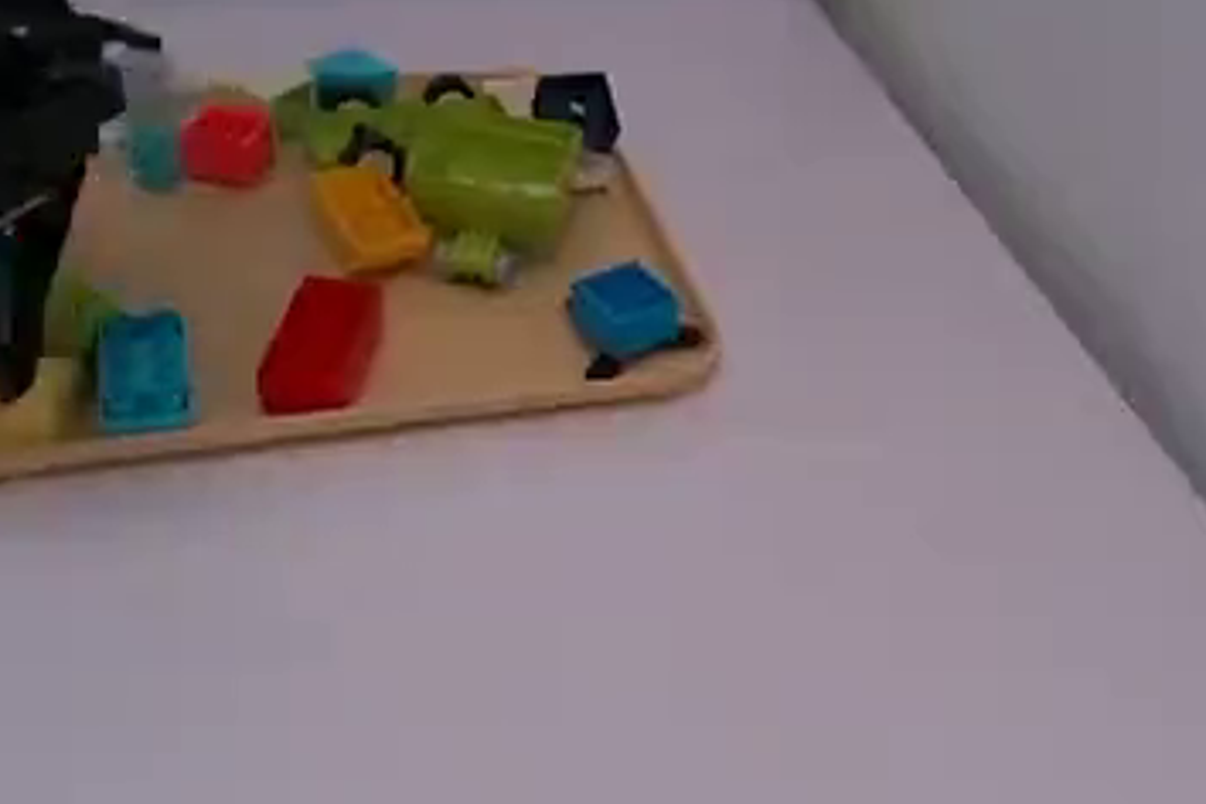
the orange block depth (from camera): 57.0 cm.
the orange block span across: 3.9 cm.
